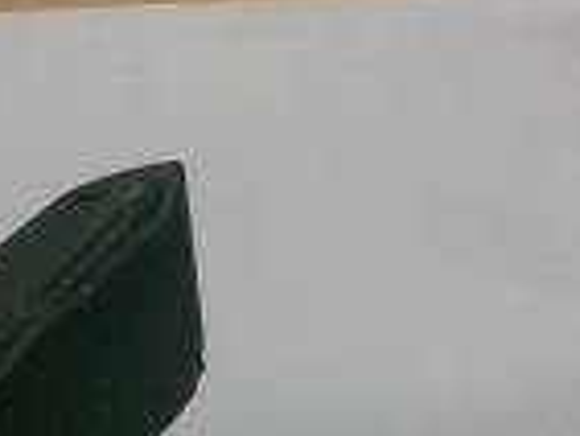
> Can you tell how far point column 376, row 154 is from the camera?
A: 0.180m
B: 0.100m
C: 0.325m
D: 0.055m
C
> How far from the camera would you say point column 392, row 30 is?
A: 0.166m
B: 0.262m
C: 0.652m
D: 0.414m
D
> the depth at point column 174, row 125?
A: 0.340m
B: 0.685m
A
> Please tell me the depth of point column 104, row 10 as seen from the camera.
A: 0.215m
B: 0.302m
C: 0.423m
D: 0.593m
C
> which is nearer, point column 109, row 343 or point column 545, row 88
A: point column 545, row 88
B: point column 109, row 343
B
> Range to point column 508, row 88?
A: 0.130m
B: 0.220m
C: 0.369m
C
